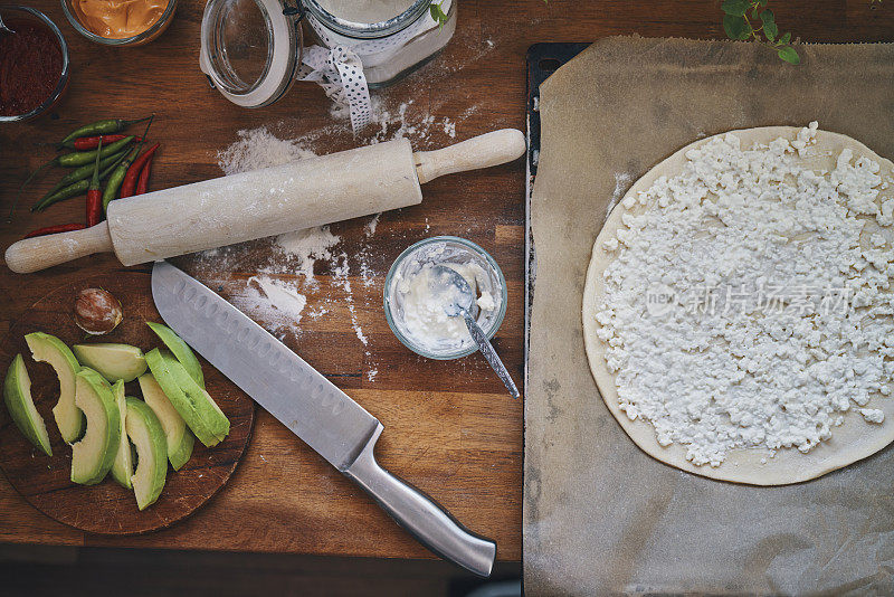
Can you tell whether the chef's knife @ 310,409 is broader than 6.6 cm? Format: JSON

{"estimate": false}

Can you tell whether the small glass bowl @ 454,258 is broader than 5 cm? Format: JSON

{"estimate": true}

Let me know the depth of the green chili pepper @ 74,188. Measure in cm. Format: JSON

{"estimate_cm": 64.2}

The chef's knife @ 310,409 or the green chili pepper @ 74,188 bigger? Format: JSON

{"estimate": "chef's knife"}

Could you tell me how long the sliced avocado @ 97,428 is in the real world (cm)? Format: JSON

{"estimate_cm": 7.7}

How much is the distance from the green chili pepper @ 74,188 to the sliced avocado @ 97,428 (cm)? Format: JSON

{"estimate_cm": 17.8}

